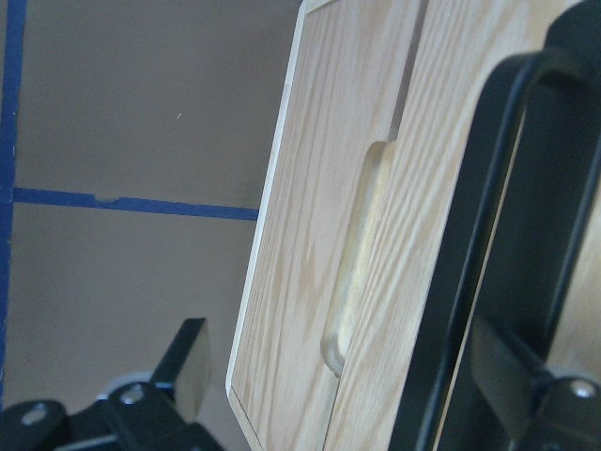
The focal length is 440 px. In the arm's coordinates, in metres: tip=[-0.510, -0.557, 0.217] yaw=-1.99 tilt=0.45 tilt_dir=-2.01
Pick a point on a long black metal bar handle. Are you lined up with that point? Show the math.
Long black metal bar handle: at (455, 282)
Going straight down, the gripper lands at: (209, 221)
Error right in the picture ≈ 0.017 m
Error up in the picture ≈ 0.027 m, ignoring height (the point only appears below the landing spot because of the viewpoint)
Picture right, in the arm's axes = (cos(yaw), sin(yaw)) = (cos(-1.99), sin(-1.99)) = (-0.407, -0.913)
Picture up, in the arm's axes = (-sin(yaw), cos(yaw)) = (0.913, -0.407)
Move = error right × picture right + error up × picture up = 0.017 × (-0.407, -0.913) + 0.027 × (0.913, -0.407) = (0.018, -0.027) m
Goal = tip + move = (-0.510, -0.557) + (0.018, -0.027) = (-0.492, -0.584) m
Length of the move = √(0.018² + (-0.027)²) = 0.032 m
Lined up (within 0.02 m)? 0.032 ≥ 0.02, so no
